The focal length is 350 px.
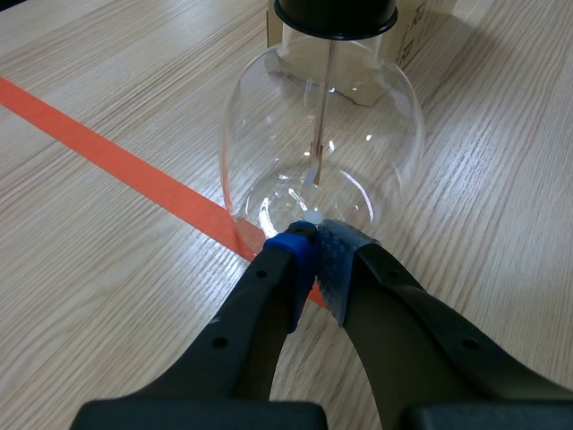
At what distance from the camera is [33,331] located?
167 mm

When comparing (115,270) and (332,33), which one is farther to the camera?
(115,270)

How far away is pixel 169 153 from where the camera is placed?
232 mm

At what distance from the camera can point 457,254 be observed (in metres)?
0.194

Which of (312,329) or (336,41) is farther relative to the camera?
(312,329)

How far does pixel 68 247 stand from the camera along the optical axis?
0.192 metres

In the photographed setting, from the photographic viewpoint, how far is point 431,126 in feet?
0.823

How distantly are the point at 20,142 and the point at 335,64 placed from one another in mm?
230

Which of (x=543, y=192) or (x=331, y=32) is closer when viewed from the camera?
(x=331, y=32)

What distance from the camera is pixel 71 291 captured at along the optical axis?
0.178 meters

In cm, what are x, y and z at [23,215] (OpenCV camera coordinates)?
(-15.5, -0.4, 20.3)

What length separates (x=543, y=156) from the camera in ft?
0.777

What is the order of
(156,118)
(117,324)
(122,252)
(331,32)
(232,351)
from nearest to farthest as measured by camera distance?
(232,351)
(331,32)
(117,324)
(122,252)
(156,118)

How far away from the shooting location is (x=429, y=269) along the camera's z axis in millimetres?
189

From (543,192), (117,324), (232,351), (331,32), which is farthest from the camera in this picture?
(543,192)

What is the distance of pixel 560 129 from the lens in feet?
0.826

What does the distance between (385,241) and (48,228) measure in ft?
0.626

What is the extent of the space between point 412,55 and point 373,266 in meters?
0.262

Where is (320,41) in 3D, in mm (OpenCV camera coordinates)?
(9, -56, 109)

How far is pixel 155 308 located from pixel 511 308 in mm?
180

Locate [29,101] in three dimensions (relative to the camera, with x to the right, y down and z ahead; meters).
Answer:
(-0.193, -0.090, 0.258)

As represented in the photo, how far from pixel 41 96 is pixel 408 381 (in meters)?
0.311

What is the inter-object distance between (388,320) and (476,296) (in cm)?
12.3
